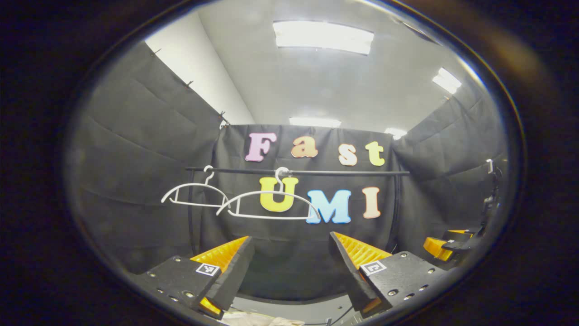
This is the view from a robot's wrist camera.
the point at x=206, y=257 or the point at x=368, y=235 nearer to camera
the point at x=206, y=257
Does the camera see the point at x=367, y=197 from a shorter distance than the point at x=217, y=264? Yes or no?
no
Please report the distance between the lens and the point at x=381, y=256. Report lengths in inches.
2.8 inches
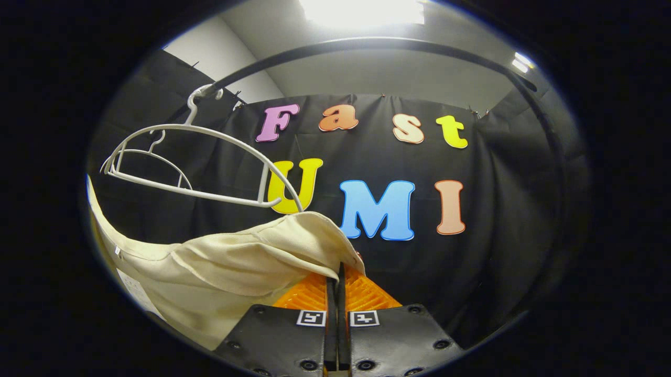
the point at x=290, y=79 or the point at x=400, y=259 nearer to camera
the point at x=400, y=259
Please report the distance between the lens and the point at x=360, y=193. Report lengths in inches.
29.0 inches
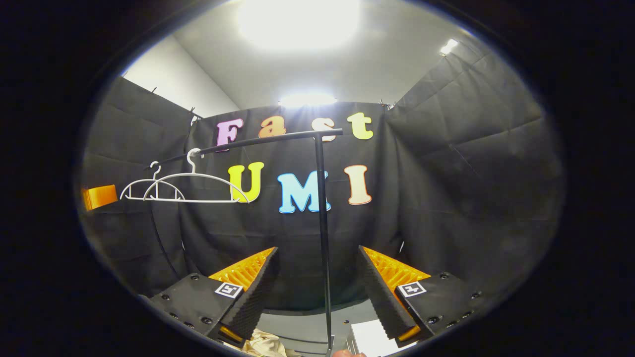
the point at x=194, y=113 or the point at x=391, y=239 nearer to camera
the point at x=391, y=239
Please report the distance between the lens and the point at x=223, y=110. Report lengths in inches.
92.3 inches
